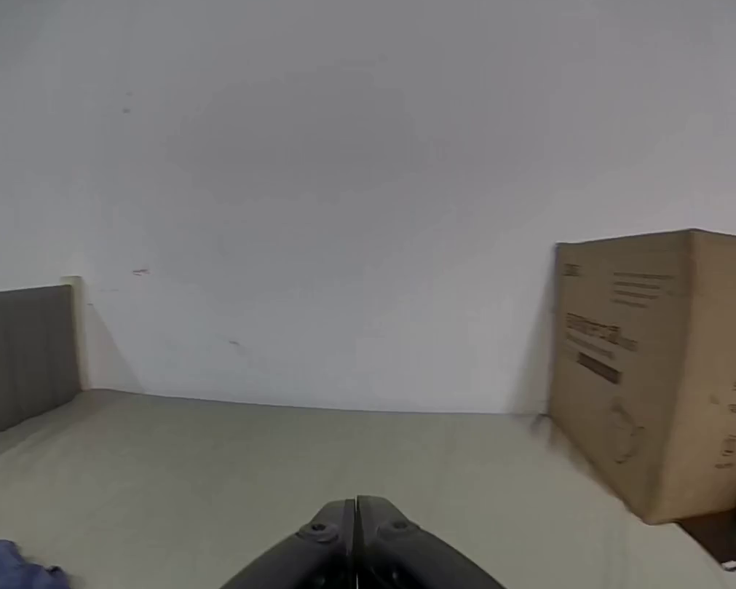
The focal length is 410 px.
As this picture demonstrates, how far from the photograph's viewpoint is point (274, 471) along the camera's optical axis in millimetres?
756

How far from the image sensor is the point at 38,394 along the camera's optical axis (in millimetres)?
947

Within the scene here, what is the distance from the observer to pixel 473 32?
1078 mm

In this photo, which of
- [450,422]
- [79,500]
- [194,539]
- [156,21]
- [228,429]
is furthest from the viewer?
[156,21]

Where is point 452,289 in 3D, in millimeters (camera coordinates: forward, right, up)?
(1140, 236, 16)

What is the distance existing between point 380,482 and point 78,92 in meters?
1.617

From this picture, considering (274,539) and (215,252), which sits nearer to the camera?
(274,539)

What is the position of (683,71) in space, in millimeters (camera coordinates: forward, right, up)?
(1023, 1079, 789)

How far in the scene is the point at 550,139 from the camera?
1087 millimetres

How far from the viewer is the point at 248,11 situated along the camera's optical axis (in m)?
1.116

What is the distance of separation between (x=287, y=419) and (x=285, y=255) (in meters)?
0.459

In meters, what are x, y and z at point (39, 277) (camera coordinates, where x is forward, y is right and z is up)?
(1.225, -1.218, 0.084)

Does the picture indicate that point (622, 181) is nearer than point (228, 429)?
No

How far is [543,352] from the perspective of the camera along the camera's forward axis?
3.724ft

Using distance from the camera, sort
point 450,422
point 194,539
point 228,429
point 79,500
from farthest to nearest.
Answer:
point 450,422 > point 228,429 > point 79,500 > point 194,539

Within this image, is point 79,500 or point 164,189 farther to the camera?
point 164,189

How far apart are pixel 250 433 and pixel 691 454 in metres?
0.939

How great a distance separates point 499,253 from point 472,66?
0.562m

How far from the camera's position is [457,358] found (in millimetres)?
1151

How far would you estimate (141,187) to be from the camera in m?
1.178

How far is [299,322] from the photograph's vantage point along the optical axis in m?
1.173

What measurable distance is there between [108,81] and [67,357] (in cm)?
96.2

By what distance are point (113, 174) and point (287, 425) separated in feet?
3.269
